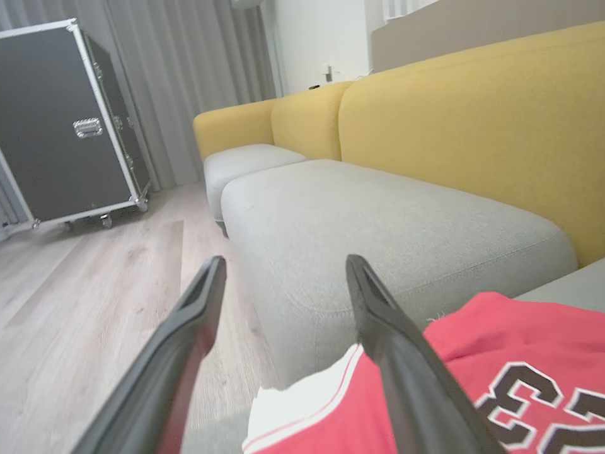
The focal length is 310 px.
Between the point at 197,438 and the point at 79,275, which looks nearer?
the point at 197,438

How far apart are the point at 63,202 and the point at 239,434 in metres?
2.338

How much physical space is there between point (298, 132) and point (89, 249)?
1465 mm

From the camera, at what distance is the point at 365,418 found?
24.3 centimetres

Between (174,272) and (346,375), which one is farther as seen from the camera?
(174,272)

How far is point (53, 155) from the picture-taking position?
1864 mm

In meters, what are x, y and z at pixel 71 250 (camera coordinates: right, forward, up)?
(-1.438, 1.802, -0.145)

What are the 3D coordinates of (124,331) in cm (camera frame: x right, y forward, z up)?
(-60.4, 98.6, -35.4)

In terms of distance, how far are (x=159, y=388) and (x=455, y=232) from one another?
0.588 metres

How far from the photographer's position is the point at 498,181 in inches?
29.32

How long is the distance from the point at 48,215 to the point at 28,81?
0.834 meters

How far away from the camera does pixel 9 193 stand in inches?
102.98

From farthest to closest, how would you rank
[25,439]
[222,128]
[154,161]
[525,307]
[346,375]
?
[154,161] > [222,128] > [25,439] > [525,307] > [346,375]

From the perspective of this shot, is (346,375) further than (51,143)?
No

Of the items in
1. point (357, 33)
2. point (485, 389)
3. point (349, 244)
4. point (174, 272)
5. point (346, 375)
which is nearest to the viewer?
point (485, 389)

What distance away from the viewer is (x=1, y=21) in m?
2.344

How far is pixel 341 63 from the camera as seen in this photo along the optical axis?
190.3 cm

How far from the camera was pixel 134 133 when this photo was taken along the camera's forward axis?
2.751 metres

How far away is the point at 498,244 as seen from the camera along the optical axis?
53.3cm

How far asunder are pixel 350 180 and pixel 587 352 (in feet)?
2.488

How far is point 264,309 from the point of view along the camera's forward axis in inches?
23.91

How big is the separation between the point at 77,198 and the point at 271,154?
54.16 inches

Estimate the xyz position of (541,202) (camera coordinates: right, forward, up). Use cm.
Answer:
(49.5, 65.6, 5.1)
